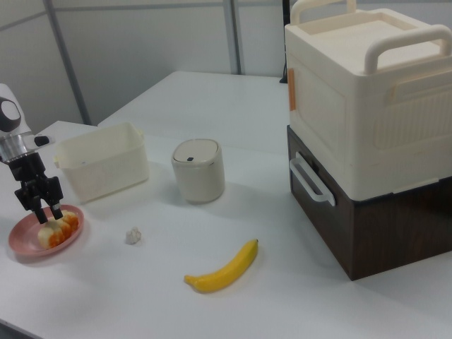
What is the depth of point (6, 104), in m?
0.97
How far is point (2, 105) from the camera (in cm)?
95.1
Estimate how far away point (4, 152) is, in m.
1.03
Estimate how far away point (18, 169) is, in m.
1.04
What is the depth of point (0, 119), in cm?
93.9
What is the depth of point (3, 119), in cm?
94.7
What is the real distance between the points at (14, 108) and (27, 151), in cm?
11.3
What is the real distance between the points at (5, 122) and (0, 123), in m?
0.01
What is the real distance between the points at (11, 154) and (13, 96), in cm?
14.5
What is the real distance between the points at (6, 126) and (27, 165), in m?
0.12
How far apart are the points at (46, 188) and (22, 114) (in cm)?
19.0
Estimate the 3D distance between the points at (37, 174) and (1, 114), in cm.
17.9
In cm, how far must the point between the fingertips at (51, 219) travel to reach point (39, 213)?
3.7
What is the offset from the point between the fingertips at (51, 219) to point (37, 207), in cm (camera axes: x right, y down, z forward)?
-3.8, -2.8, 0.5
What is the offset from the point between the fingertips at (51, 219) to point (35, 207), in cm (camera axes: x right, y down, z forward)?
-4.2, -3.1, 0.1
